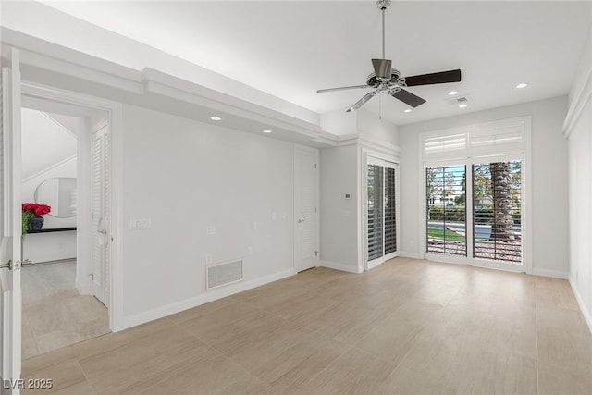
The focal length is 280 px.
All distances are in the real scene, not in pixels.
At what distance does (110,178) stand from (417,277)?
4.82 m

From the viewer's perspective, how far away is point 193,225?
3699 mm

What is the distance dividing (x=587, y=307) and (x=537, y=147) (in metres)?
3.01

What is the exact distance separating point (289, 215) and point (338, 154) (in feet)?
5.14

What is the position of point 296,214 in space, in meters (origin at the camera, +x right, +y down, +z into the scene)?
(0.01, 0.31, 5.25)

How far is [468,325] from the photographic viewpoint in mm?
3057

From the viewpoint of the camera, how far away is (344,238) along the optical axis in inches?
213

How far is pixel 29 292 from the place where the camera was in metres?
4.11

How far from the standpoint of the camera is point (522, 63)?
3.57 meters

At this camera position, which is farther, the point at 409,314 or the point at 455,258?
the point at 455,258

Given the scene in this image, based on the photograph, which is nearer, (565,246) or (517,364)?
(517,364)

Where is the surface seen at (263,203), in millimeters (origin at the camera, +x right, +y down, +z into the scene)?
(-547, 92, 4633)

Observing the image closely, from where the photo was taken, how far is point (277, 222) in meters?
4.88

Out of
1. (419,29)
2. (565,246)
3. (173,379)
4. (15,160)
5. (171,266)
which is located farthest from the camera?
(565,246)

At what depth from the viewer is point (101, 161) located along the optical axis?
3.61 meters

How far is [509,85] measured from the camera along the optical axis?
4.28 m

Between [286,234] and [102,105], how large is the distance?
326 centimetres

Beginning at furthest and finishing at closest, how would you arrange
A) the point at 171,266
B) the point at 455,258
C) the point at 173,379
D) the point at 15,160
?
1. the point at 455,258
2. the point at 171,266
3. the point at 173,379
4. the point at 15,160

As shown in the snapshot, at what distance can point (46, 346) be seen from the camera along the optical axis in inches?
104

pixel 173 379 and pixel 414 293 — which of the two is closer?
pixel 173 379

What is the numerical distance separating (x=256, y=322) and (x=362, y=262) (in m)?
2.76

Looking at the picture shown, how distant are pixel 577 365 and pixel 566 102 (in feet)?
14.5

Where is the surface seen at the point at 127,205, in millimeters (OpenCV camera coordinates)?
(-1874, 92, 3088)
